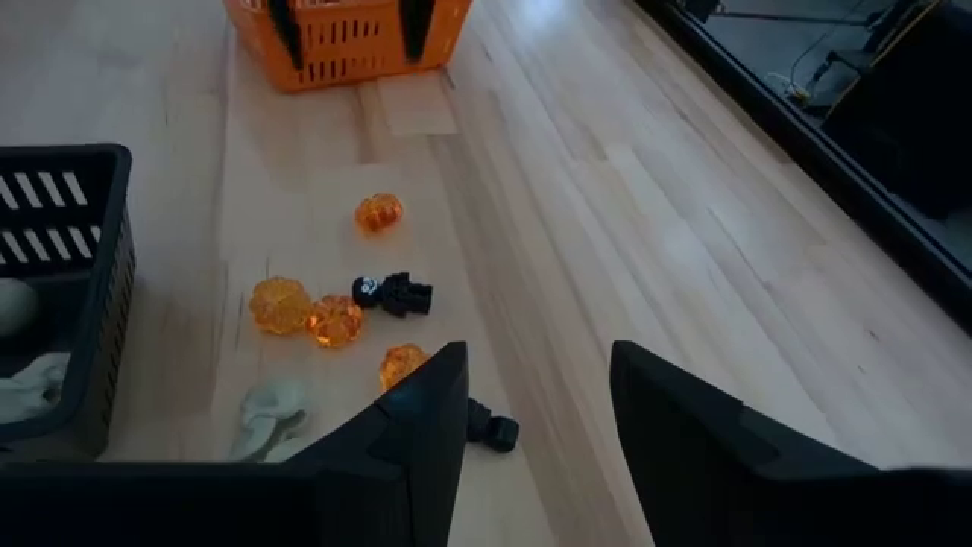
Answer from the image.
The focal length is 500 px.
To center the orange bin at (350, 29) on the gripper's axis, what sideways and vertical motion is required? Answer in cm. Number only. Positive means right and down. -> -9.6, -9.0
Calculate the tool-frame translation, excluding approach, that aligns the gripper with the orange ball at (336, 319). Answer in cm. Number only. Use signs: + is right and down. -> -7.4, 3.2
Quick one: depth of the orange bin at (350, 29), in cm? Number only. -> 29.7
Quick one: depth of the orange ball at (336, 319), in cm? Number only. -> 20.3
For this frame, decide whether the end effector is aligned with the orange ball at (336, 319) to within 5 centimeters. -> No.
